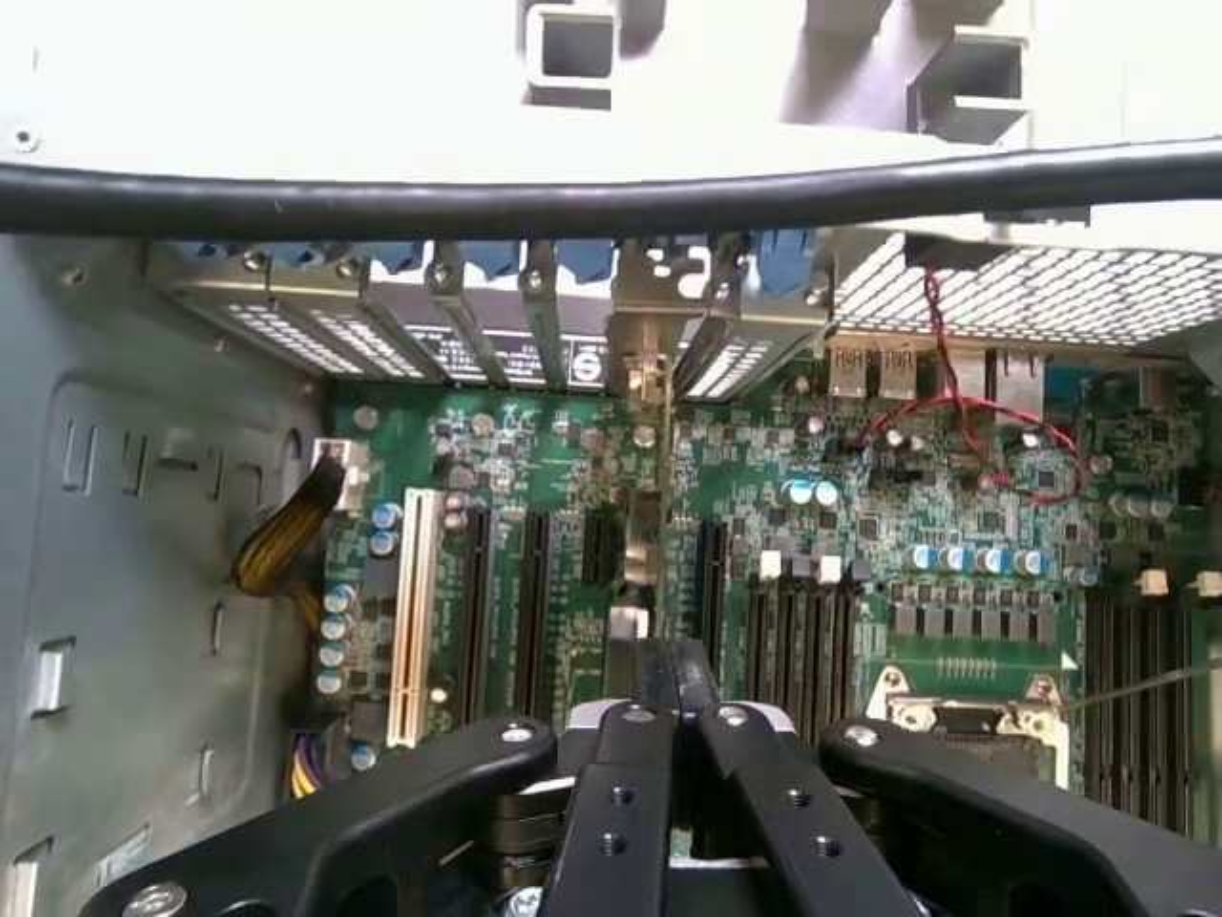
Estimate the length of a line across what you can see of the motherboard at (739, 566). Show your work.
Physical span ≈ 31.0 cm
Endpoints: (329, 535), (1201, 601)
Span in the image = √((1201 - 329)² + (601 - 535)²) = 874 px
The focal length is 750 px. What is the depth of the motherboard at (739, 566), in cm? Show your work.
Distance = focal length · physical span / span in the image = 750 · 31.0 / 874 = 26.6 cm
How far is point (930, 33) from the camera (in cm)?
30.2
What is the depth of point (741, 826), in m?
0.088
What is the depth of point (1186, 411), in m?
0.279
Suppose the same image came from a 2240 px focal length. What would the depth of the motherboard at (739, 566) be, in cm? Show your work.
Distance = focal length · physical span / span in the image = 2240 · 31.0 / 874 = 79.5 cm
